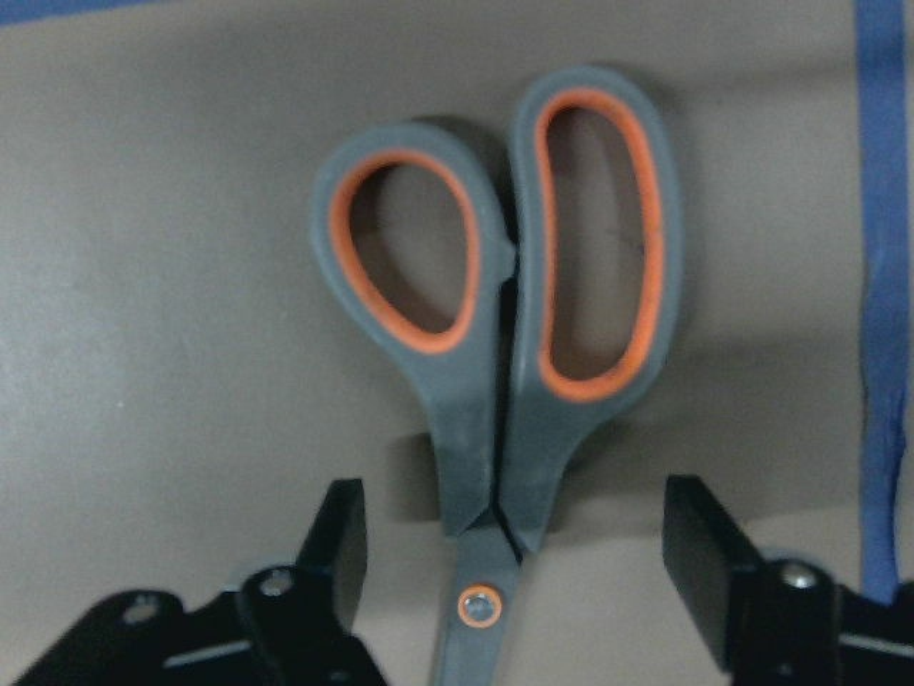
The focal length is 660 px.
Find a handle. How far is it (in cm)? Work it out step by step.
Pixel: (557, 408)
Opposite edges: (519, 307), (676, 312)
Apparent size = √((676 - 519)² + (312 - 307)²) = 157 px
True size ≈ 3.7 cm
Depth = focal length × true size / apparent size = 660 × 3.7 / 157 = 15.6 cm
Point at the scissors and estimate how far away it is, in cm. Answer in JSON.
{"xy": [500, 468], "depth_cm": 16.3}
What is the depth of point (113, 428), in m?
0.170
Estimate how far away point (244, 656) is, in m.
0.098
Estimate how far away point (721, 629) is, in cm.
11.5
